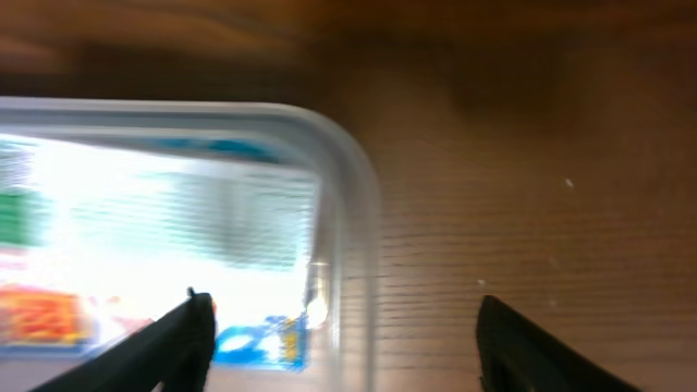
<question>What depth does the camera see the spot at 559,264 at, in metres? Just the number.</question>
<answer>0.174</answer>
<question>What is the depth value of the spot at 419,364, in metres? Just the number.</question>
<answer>0.191</answer>
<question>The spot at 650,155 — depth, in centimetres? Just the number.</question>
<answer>15.8</answer>
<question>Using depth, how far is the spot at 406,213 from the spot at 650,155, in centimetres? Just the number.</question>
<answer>11.3</answer>
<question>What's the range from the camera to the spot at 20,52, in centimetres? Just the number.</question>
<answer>14.3</answer>
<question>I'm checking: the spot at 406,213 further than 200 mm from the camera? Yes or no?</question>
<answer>No</answer>
